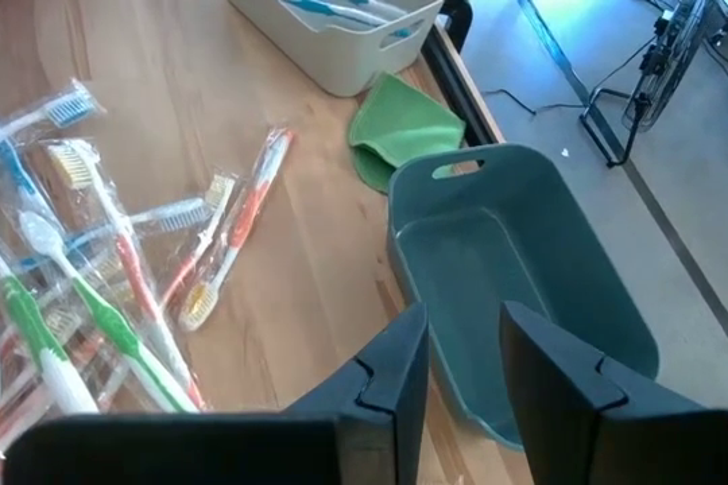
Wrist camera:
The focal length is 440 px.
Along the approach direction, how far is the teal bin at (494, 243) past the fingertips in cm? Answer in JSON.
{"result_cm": 26.9}
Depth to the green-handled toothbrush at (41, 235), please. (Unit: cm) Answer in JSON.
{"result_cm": 25.3}
